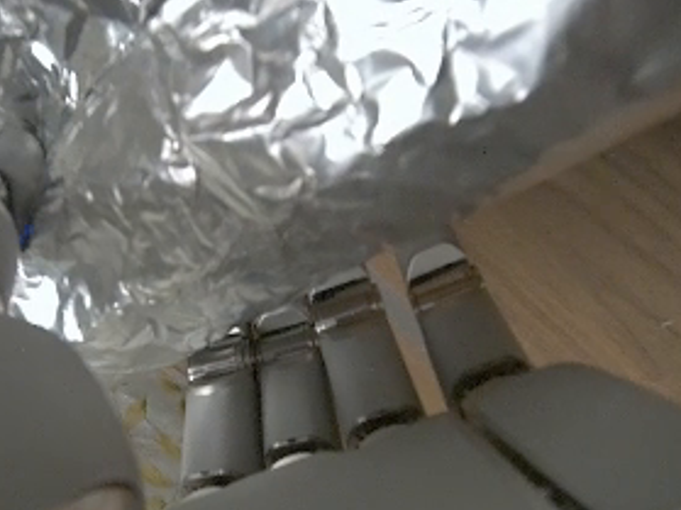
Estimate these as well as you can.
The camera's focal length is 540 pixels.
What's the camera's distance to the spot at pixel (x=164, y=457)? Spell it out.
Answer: Forty-one centimetres
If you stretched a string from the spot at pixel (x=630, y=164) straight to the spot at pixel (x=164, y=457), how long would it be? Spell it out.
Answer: Thirty-seven centimetres
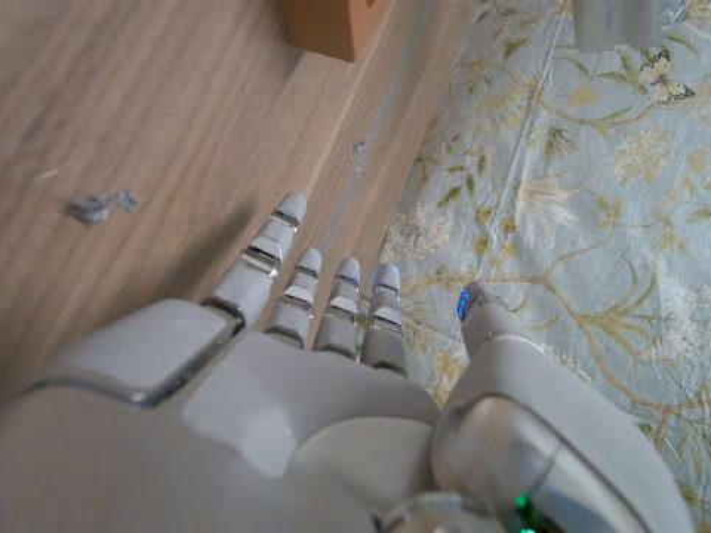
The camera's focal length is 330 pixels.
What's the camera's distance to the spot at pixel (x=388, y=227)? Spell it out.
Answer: Fifty-nine centimetres
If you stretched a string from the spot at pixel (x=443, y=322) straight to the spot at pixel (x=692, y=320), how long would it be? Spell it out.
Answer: Thirty-four centimetres
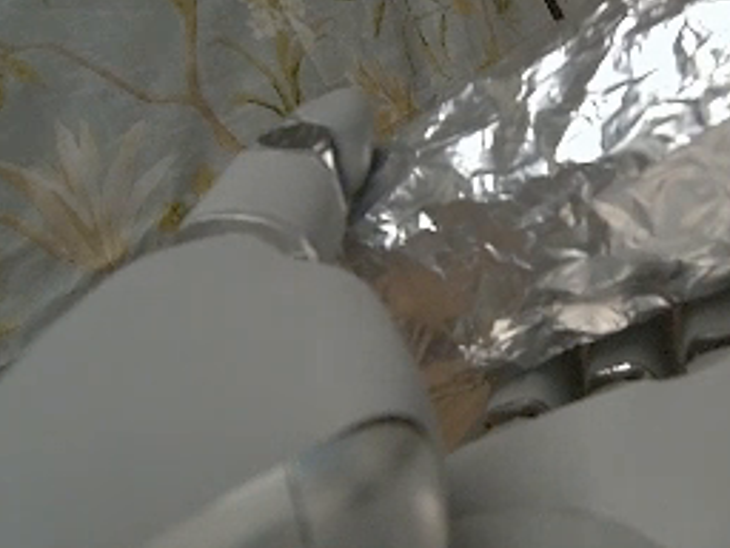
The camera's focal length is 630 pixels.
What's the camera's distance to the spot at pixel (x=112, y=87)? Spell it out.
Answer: Fifty-four centimetres
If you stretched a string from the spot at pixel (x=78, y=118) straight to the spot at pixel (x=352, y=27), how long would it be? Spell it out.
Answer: Twenty-nine centimetres
